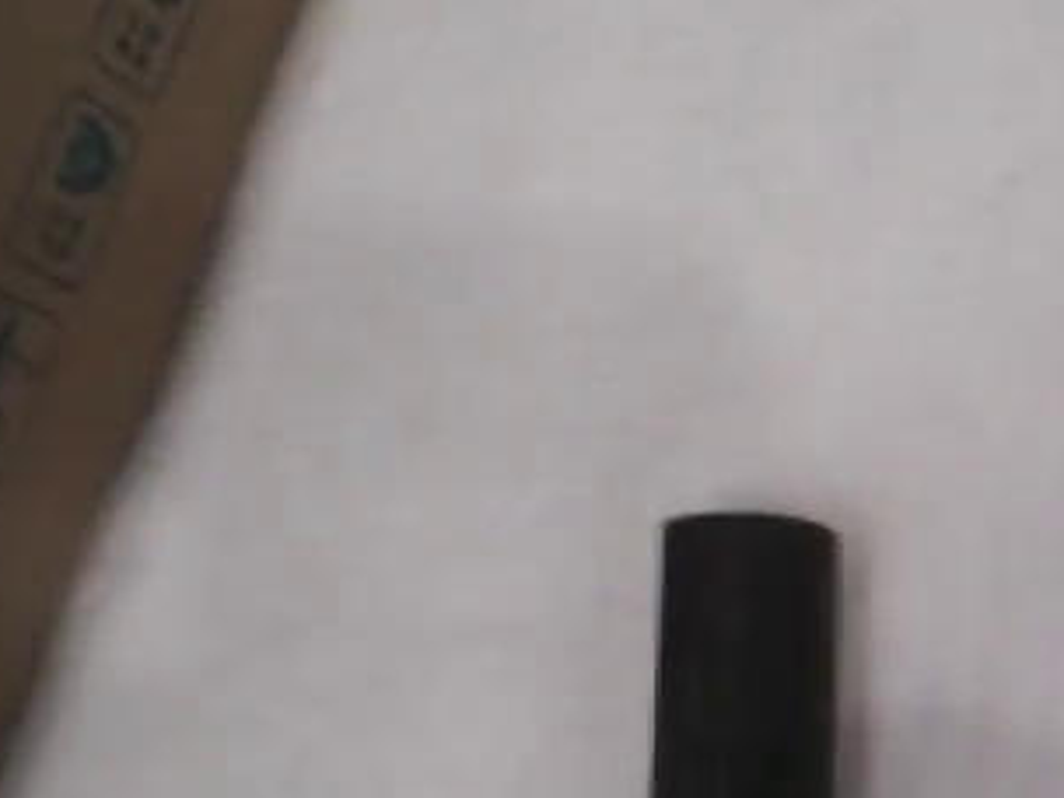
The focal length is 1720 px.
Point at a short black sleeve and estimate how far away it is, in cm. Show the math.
Location: (750, 701)
Edge pixels: (655, 694), (837, 700)
Size in pixels = √((837 − 655)² + (700 − 694)²) = 182 px
Real size ≈ 1.6 cm
Depth = focal length × real size / size in pixels = 1720 × 1.6 / 182 = 15.1 cm
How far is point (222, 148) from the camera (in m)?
0.180
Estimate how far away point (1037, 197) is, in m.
0.166
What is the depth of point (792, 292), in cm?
16.9
